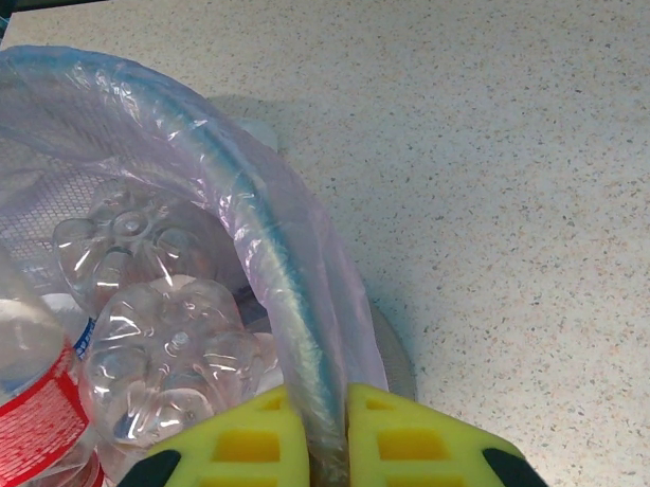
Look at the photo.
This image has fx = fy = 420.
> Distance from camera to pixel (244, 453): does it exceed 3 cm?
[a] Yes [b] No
[a] Yes
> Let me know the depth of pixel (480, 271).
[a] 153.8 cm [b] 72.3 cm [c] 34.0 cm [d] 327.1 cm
[c] 34.0 cm
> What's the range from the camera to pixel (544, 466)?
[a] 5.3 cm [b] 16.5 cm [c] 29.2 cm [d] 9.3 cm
[c] 29.2 cm
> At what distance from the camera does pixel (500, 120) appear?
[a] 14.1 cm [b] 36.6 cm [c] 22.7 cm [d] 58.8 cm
[b] 36.6 cm
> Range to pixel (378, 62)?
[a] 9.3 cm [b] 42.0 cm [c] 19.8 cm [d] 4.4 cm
[b] 42.0 cm
